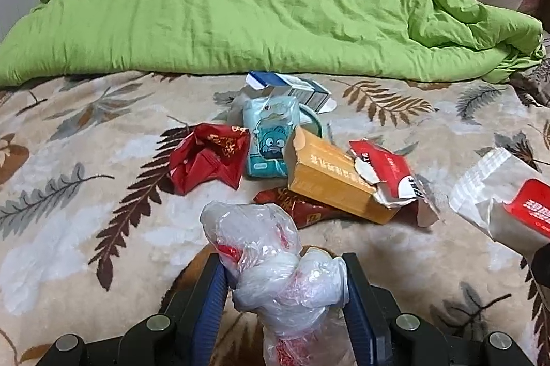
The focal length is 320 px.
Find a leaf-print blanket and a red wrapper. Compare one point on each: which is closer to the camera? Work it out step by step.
Leaf-print blanket: pixel (48, 226), depth ≈ 23.0 cm
Red wrapper: pixel (214, 151), depth ≈ 28.9 cm
Depths: 23.0 < 28.9
Closer: leaf-print blanket
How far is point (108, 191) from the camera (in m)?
0.268
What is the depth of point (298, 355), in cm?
9.7
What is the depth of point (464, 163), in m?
0.340
